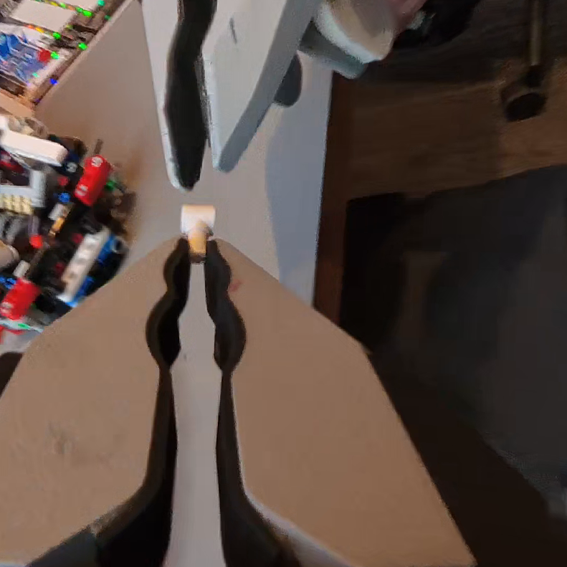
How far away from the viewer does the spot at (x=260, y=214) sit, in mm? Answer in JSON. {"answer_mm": 253}
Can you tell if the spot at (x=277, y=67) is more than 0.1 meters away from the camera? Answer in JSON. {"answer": true}
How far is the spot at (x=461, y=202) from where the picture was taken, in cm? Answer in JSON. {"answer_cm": 32.2}
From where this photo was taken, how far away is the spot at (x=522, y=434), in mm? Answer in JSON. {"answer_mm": 249}
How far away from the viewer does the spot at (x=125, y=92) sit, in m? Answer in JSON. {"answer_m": 0.335}
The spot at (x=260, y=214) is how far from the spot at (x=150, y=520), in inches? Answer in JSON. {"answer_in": 7.6}
